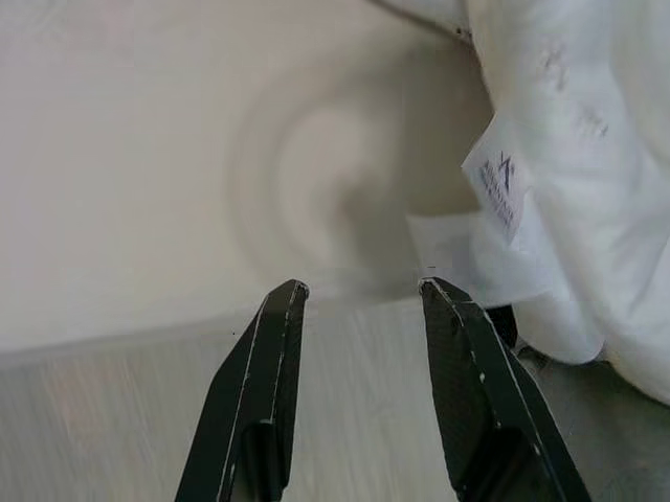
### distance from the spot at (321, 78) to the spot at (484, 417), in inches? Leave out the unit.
9.4

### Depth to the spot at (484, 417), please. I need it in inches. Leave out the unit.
2.7

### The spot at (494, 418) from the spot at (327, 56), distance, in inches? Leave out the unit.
9.7

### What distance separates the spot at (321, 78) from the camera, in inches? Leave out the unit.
10.4

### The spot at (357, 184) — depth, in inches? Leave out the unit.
10.6

